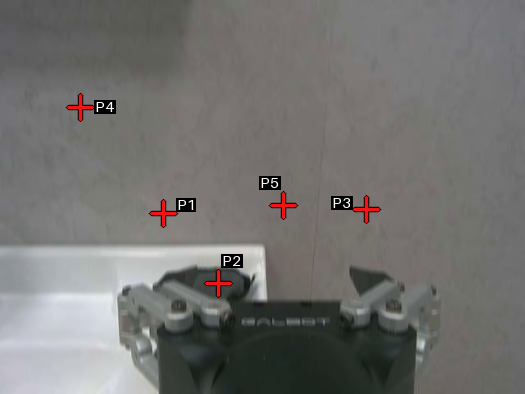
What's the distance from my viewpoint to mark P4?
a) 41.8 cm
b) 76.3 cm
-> a)
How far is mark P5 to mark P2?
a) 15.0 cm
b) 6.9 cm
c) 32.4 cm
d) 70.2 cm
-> a)
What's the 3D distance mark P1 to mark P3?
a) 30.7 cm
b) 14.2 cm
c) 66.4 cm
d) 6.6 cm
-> a)
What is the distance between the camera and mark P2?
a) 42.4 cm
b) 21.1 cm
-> a)
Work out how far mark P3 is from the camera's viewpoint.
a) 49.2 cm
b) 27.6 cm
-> a)
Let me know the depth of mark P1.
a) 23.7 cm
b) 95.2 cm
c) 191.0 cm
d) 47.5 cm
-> d)
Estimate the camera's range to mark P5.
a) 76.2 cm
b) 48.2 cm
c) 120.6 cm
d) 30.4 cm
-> b)
